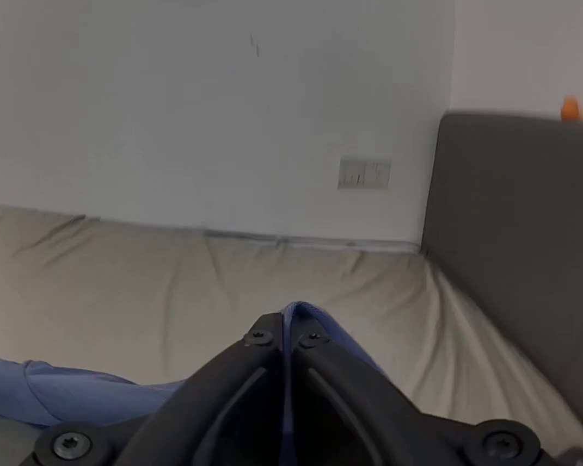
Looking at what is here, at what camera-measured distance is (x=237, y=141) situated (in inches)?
37.48

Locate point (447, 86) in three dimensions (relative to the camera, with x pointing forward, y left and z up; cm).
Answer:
(88.3, -53.7, 48.4)

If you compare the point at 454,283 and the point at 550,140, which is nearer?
the point at 550,140

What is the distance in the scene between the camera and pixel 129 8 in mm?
745

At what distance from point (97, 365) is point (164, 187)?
67.4cm

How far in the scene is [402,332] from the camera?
0.644m

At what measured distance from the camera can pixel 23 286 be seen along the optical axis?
0.623 m

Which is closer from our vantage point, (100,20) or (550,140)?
(550,140)

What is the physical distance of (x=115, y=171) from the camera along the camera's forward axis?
97.4 centimetres

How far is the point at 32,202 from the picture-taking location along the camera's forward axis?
1.006 metres

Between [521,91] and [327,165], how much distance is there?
0.628 meters

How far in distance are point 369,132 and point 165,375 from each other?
2.898 feet

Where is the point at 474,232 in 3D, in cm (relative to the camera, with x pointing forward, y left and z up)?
(72.9, -48.2, -1.2)

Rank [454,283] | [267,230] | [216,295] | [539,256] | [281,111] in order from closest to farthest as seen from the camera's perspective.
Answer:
[539,256] → [216,295] → [454,283] → [281,111] → [267,230]

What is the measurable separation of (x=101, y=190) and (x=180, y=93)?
18.65 inches

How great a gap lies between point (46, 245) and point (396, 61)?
131.9cm

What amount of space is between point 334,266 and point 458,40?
33.38 inches

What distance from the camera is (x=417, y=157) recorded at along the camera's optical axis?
0.985 metres

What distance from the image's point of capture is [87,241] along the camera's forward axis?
0.899 metres

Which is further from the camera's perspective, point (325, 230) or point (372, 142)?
point (325, 230)

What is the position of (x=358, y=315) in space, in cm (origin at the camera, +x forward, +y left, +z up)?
(70.0, -15.5, -19.5)

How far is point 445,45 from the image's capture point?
0.826 metres

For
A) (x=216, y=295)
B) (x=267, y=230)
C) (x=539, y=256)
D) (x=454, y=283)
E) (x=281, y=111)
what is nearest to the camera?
(x=539, y=256)
